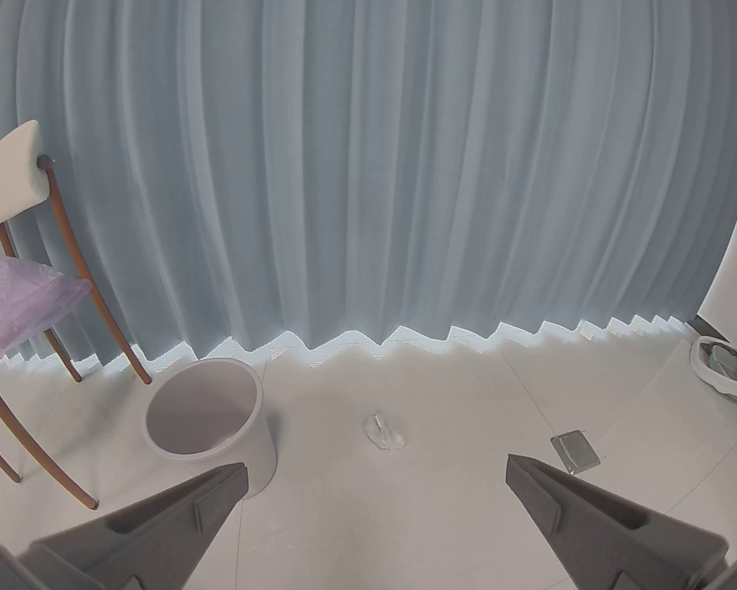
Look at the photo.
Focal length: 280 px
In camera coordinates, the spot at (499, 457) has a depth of 20.7 inches.
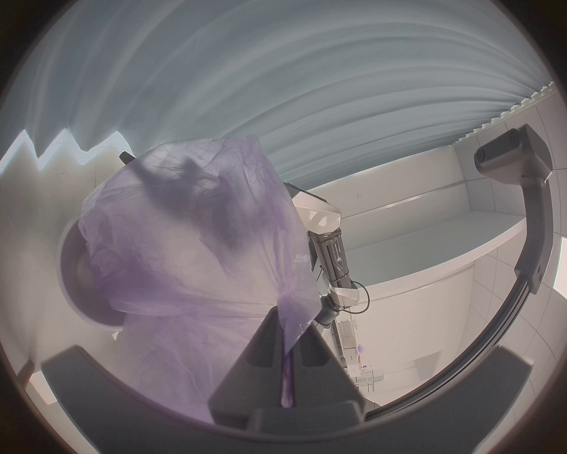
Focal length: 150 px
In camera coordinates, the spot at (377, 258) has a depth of 66.8 inches.
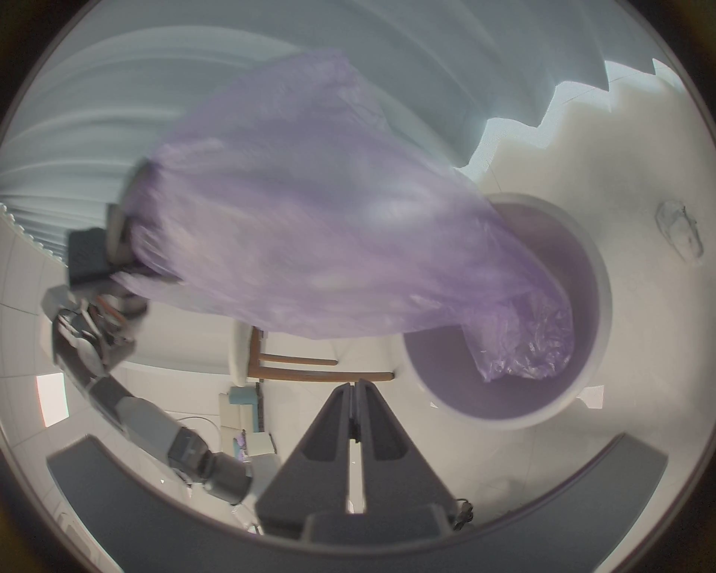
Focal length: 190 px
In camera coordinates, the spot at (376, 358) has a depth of 23.3 inches.
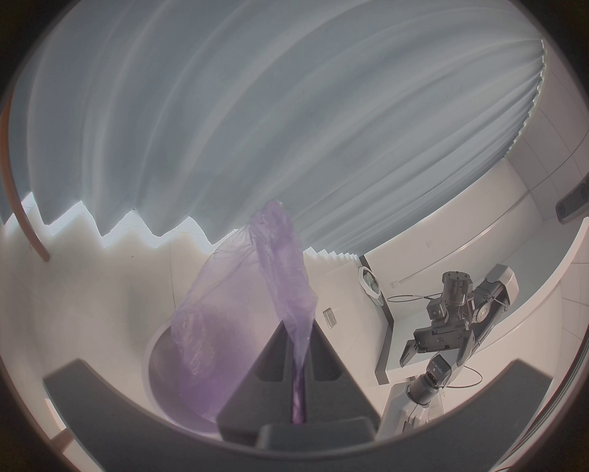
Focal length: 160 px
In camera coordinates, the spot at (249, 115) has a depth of 10.1 inches.
